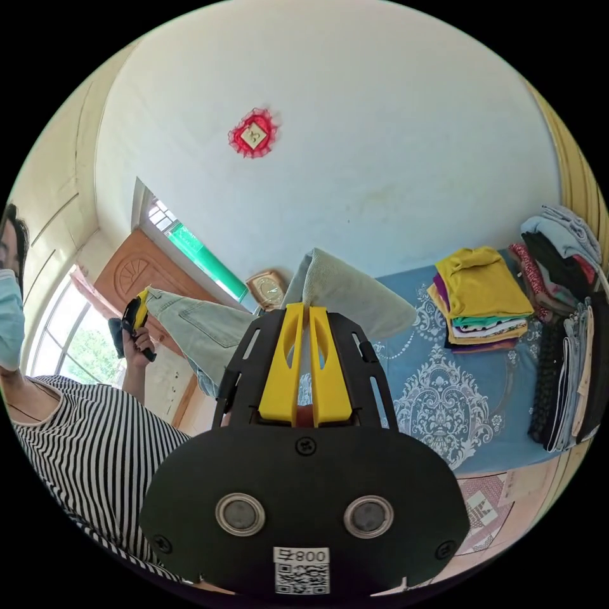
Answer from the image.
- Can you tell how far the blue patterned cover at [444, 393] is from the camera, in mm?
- 514 mm
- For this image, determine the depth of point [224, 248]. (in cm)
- 129.9 cm
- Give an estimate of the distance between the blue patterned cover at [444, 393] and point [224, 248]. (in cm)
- 164.3 cm
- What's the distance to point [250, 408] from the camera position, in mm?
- 59 mm
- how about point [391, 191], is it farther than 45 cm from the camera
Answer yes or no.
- yes
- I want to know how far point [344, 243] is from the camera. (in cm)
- 98.9 cm
